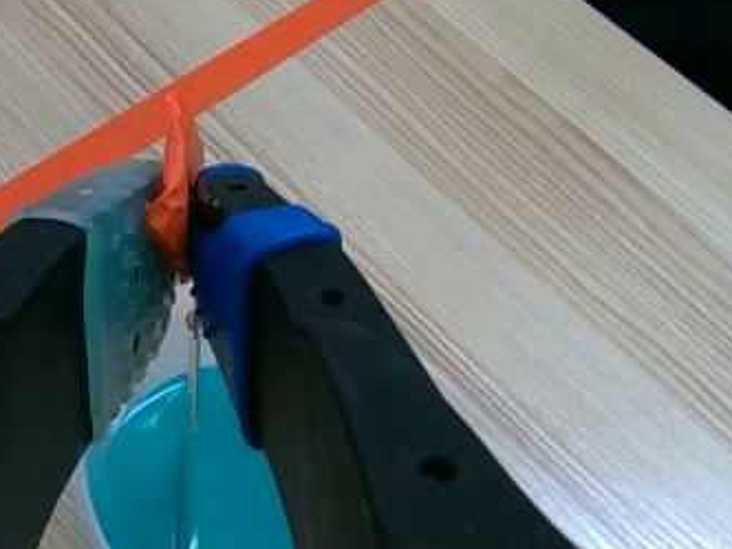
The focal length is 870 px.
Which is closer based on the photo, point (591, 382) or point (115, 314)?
point (115, 314)

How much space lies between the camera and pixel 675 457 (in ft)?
1.117

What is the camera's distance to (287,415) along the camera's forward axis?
94 mm

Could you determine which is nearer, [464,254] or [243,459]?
[243,459]

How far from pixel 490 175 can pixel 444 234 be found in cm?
4.0

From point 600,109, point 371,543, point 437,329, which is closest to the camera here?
point 371,543

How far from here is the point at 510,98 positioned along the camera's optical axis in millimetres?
403

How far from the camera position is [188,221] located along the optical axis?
12.3 cm

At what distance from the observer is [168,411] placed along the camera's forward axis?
0.917 ft

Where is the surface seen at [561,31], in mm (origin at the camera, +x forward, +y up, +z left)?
(431, 121, -96)

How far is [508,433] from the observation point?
32.8cm

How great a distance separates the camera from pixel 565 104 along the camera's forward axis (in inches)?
16.10

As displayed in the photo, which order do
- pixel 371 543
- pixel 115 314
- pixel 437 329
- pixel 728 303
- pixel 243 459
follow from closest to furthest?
1. pixel 371 543
2. pixel 115 314
3. pixel 243 459
4. pixel 437 329
5. pixel 728 303

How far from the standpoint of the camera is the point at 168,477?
0.902ft

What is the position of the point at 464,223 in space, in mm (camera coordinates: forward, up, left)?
(365, 22, -40)

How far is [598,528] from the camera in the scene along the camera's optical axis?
321 mm

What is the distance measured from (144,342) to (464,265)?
242 mm

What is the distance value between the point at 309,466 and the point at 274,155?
0.282 meters

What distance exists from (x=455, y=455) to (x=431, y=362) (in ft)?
0.865

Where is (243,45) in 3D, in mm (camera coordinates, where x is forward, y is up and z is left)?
(380, 104, 55)

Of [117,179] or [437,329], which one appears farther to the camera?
[437,329]

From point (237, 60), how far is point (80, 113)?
0.074 meters

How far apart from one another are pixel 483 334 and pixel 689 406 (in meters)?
0.083
